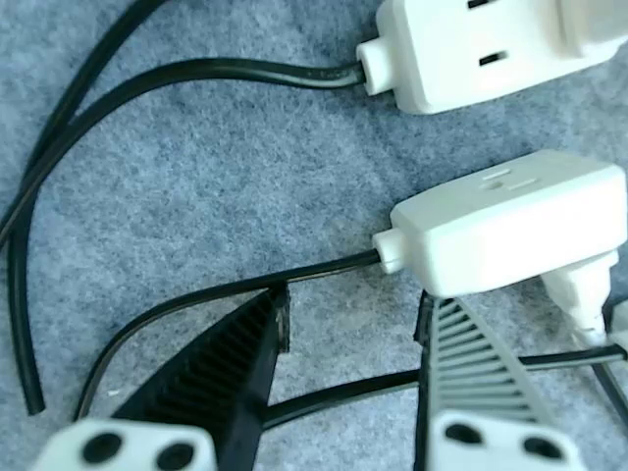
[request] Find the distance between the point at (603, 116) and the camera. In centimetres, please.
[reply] 12.3 cm
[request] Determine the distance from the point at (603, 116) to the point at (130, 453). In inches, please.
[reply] 5.5 in
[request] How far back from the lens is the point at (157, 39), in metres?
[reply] 0.108 m
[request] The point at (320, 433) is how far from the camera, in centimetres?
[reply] 14.2 cm
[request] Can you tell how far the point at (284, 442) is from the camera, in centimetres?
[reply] 14.2 cm
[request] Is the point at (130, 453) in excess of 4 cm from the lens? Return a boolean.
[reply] true
